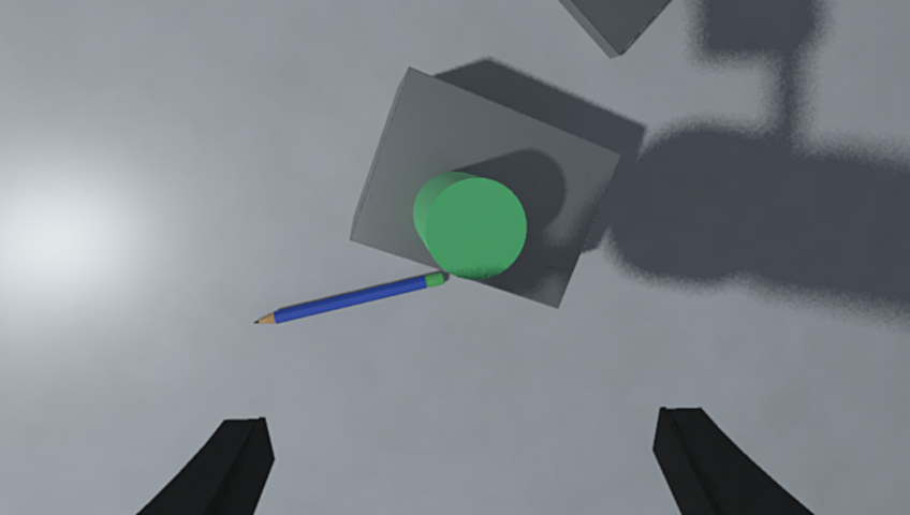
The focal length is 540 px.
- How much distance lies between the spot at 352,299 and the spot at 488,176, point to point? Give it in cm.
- ~11.0 cm.
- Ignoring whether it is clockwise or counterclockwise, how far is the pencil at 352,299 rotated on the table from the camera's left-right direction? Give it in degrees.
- ~11°.
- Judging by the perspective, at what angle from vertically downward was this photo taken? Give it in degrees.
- ~15°.
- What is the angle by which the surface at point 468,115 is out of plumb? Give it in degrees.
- ~90°.
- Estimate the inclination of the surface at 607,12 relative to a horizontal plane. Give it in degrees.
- ~0°.
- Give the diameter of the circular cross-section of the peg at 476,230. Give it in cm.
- ~3.3 cm.
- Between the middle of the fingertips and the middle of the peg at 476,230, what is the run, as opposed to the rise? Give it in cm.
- ~3.6 cm.
